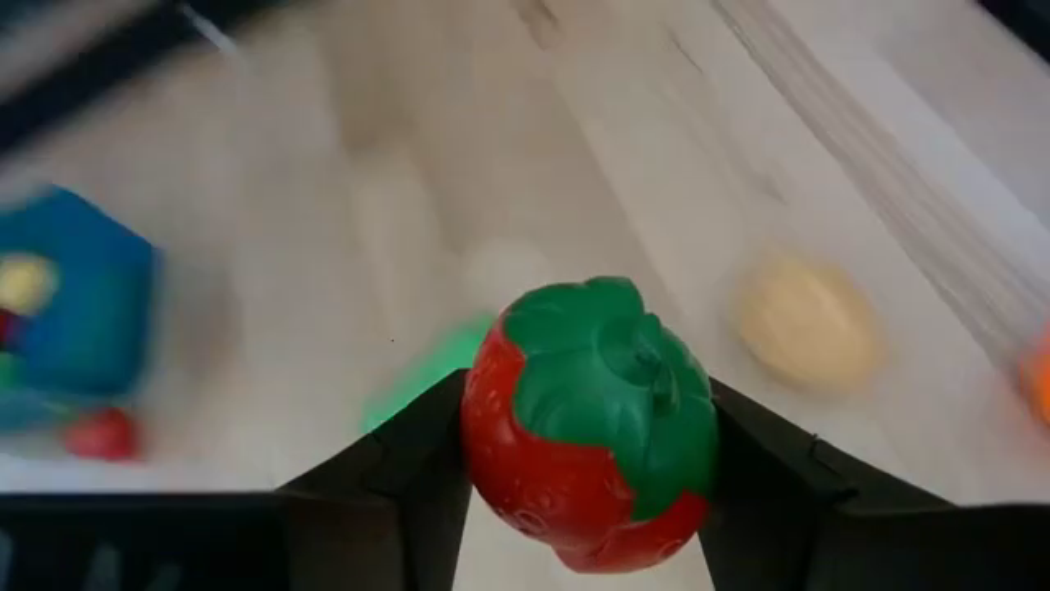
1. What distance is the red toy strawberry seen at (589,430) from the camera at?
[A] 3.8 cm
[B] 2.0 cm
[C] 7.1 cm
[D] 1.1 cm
C
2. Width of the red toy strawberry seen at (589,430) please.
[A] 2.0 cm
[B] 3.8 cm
B
